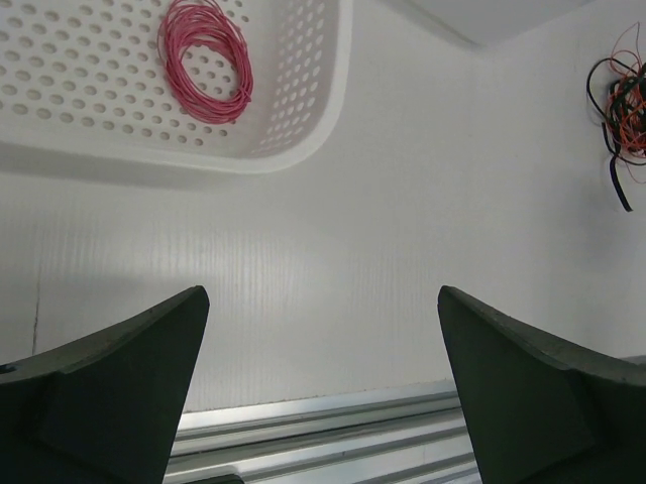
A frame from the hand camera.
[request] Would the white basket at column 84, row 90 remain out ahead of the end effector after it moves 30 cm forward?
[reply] No.
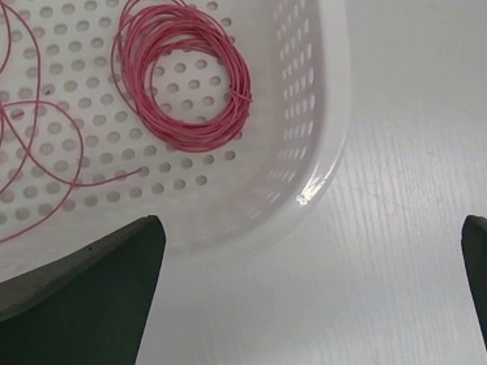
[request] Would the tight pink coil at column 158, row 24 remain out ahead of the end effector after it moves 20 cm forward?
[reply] No.
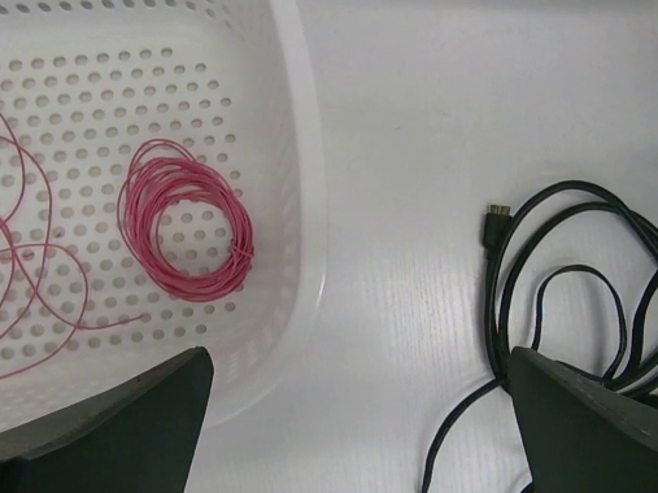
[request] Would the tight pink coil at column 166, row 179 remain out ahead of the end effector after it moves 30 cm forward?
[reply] No.
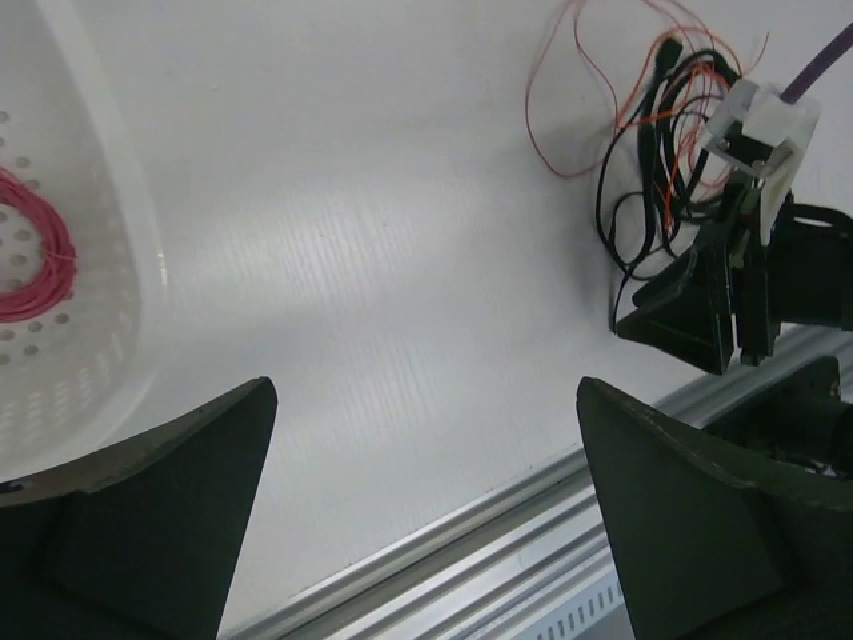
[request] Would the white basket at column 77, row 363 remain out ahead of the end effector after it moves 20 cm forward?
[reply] No.
